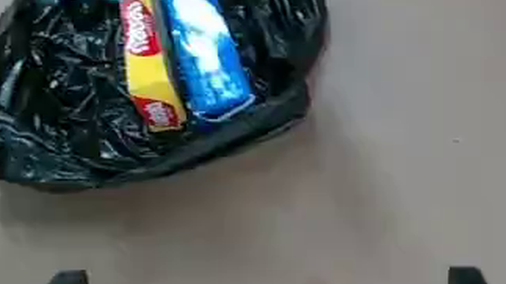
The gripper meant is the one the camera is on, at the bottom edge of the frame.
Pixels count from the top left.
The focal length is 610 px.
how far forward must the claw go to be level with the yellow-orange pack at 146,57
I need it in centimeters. 40.7 cm forward.
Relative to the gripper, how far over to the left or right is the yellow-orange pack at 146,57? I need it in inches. Best guess: 5.6 in left.
